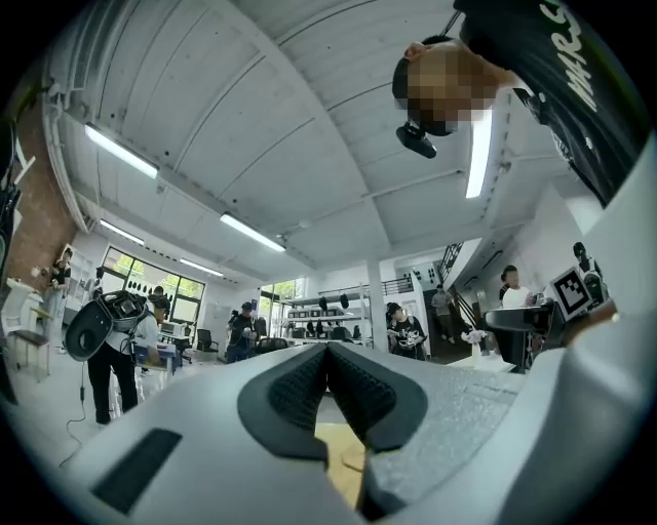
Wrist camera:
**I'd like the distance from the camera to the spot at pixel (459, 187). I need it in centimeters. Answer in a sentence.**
From where the picture was taken, the spot at pixel (459, 187) is about 175.9 cm away.

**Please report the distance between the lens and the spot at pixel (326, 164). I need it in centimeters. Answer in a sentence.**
Seen from the camera, the spot at pixel (326, 164) lies at a depth of 166.7 cm.

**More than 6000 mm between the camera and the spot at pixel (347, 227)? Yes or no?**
No

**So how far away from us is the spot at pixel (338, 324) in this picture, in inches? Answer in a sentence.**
Seen from the camera, the spot at pixel (338, 324) lies at a depth of 133.3 in.

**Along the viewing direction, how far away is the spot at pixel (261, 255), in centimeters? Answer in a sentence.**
In this image, the depth of the spot at pixel (261, 255) is roughly 375.0 cm.

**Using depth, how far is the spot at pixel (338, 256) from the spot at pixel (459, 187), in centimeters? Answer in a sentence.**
Between the spot at pixel (338, 256) and the spot at pixel (459, 187), the distance is 283.2 cm.

